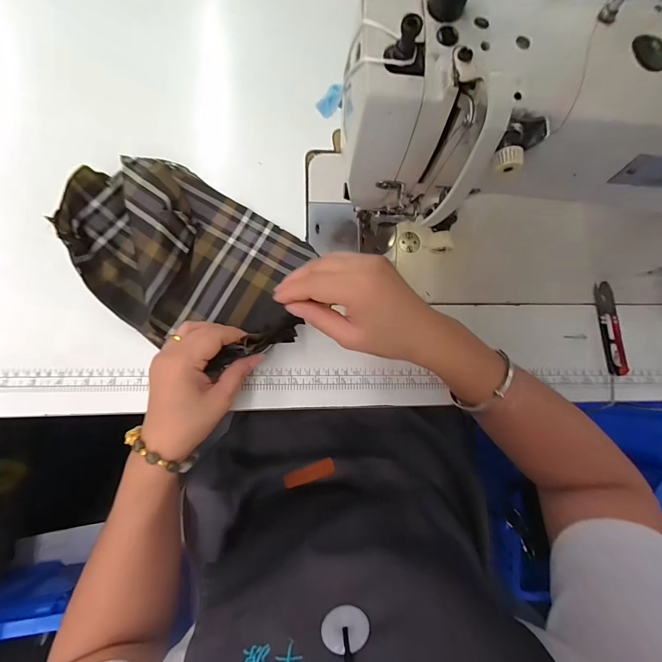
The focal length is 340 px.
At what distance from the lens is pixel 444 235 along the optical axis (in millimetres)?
257

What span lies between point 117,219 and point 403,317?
1.035 feet

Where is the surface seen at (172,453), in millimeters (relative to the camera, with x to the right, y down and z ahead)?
(-137, 107, 296)

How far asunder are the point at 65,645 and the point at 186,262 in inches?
13.94

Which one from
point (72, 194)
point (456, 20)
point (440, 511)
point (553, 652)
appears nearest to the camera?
point (456, 20)

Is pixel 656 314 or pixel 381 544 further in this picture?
pixel 656 314

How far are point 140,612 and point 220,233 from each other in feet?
1.193

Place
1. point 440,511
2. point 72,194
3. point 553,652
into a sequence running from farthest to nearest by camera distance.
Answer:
point 440,511 → point 72,194 → point 553,652

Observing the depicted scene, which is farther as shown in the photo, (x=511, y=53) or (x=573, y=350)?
(x=573, y=350)

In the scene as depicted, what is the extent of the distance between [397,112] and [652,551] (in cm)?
34.8

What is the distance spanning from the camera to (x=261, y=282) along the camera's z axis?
367 millimetres

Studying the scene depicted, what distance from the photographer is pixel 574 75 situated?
0.174 m

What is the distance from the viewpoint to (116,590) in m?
0.295

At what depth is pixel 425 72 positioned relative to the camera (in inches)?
6.72

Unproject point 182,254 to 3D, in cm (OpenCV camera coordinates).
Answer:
(-15.3, -7.9, 35.1)

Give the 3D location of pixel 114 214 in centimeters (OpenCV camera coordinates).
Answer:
(-22.7, -12.2, 35.8)

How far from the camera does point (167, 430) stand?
293 millimetres

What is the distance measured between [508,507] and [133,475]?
780mm

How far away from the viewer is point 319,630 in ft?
0.779

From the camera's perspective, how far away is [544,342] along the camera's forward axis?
382mm

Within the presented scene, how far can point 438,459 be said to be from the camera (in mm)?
518

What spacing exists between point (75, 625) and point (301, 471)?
251 millimetres

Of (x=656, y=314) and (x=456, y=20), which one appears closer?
(x=456, y=20)
